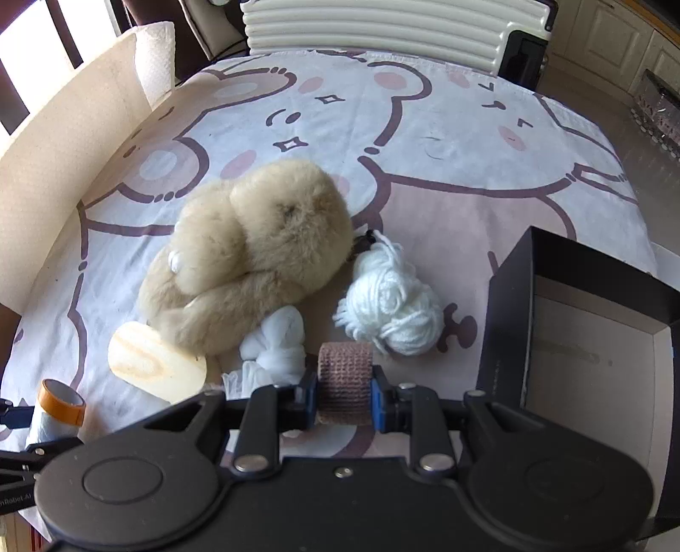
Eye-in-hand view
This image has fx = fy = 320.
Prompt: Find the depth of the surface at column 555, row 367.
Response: 7.4 inches

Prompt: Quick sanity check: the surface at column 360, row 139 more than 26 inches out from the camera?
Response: no

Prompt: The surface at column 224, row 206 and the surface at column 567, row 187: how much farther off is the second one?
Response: 3.9 inches

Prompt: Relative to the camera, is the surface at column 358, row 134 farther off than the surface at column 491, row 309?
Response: yes

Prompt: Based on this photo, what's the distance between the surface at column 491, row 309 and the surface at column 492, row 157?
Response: 7.1 inches

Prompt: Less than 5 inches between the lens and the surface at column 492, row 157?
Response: no

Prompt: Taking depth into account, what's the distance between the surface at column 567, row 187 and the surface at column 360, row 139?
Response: 9.1 inches

